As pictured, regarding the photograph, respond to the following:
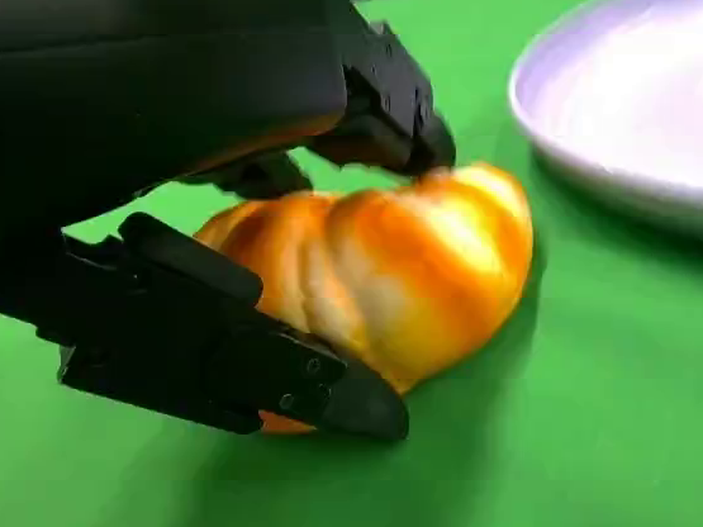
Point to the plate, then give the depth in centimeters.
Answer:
(655, 93), 18.7 centimeters

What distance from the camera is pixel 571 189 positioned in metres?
0.166

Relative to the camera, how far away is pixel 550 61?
0.654 feet

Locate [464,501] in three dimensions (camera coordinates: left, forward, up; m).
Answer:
(-0.023, 0.101, -0.049)

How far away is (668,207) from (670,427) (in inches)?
2.02

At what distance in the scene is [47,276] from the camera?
0.244 feet

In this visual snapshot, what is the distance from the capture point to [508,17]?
0.329 m

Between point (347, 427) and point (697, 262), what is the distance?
99 mm

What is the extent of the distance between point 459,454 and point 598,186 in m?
0.082

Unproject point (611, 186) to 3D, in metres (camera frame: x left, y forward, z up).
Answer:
(-0.068, 0.130, 0.020)

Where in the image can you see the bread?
[389, 264]

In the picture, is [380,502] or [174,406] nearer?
[174,406]

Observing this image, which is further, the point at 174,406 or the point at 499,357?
the point at 499,357

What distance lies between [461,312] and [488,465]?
0.033 metres

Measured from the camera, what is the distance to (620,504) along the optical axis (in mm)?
91

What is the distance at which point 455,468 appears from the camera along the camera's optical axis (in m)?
0.107

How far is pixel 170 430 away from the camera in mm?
144

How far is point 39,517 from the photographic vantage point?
13.5 cm

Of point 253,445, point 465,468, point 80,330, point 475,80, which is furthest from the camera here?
point 475,80
